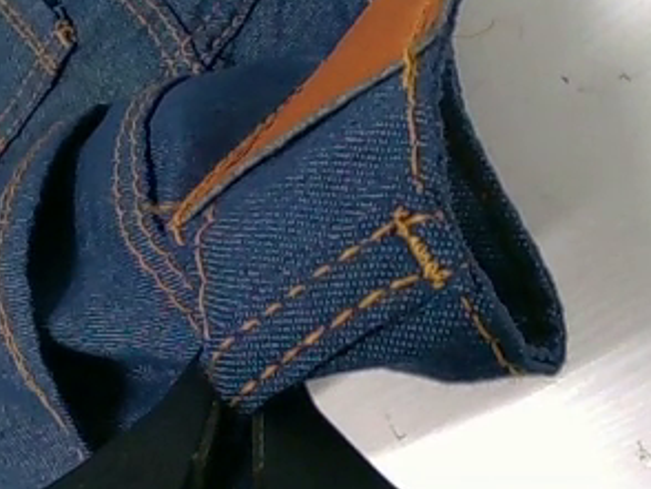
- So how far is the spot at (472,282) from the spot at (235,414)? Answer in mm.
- Approx. 34 mm.
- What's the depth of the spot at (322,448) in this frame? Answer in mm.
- Approx. 93 mm.
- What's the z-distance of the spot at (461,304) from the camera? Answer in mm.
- Approx. 112 mm.
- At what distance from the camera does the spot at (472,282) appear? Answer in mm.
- Approx. 111 mm.
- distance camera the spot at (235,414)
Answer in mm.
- Approx. 107 mm.
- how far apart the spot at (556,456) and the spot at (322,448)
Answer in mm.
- Approx. 190 mm.
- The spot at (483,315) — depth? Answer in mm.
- Approx. 115 mm.
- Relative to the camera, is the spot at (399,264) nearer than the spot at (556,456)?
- Yes.
